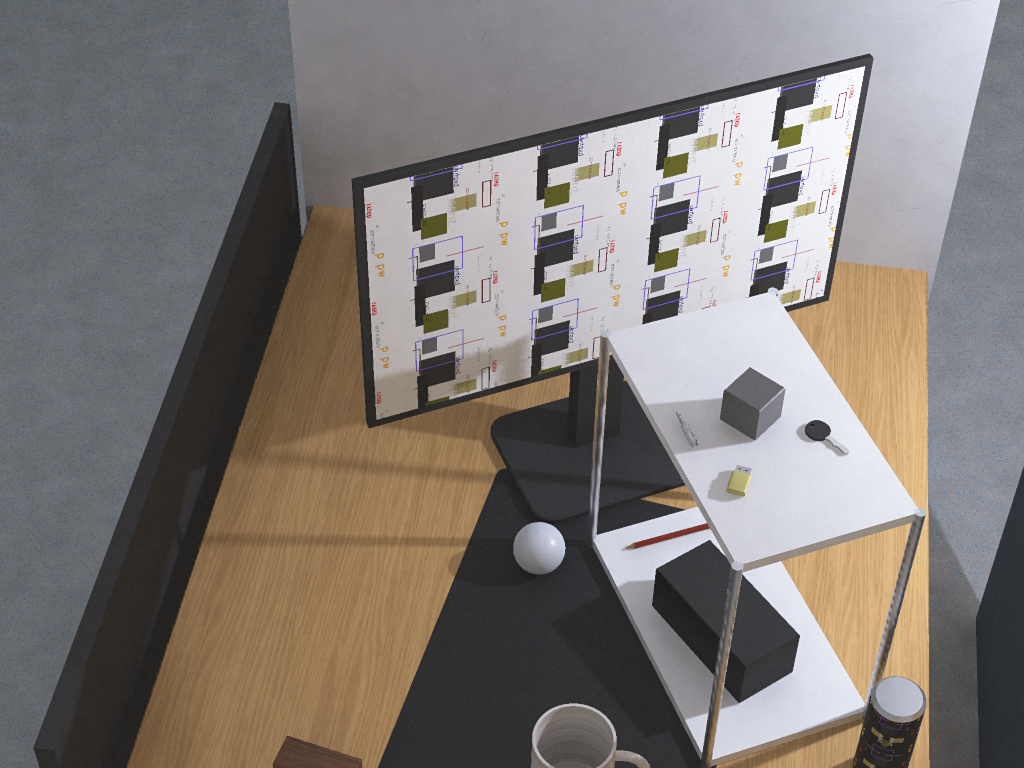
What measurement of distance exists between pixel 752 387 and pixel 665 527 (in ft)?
1.253

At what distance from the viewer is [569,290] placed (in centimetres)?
200.8

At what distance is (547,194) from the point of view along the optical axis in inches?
74.72

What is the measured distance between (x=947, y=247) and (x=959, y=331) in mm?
221

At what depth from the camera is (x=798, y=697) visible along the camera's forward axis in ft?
6.488

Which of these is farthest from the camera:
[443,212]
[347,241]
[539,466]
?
[347,241]

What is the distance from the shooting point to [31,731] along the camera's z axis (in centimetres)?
279.8

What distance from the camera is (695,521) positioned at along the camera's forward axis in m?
2.137

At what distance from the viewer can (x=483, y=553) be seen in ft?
6.948

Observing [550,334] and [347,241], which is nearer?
[550,334]

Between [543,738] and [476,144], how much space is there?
0.836m

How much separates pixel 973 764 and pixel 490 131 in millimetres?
1180

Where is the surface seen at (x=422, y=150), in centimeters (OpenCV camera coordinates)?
(-11.3, -29.5, 242.2)

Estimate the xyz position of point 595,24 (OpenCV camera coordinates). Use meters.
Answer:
(0.098, -0.421, 2.246)

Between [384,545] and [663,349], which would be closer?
[663,349]

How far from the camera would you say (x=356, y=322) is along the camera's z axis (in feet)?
7.760

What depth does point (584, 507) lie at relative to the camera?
7.061 feet

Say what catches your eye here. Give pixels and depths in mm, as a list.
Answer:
- plug (739, 481): 1751 mm
- monitor (594, 258): 1988 mm
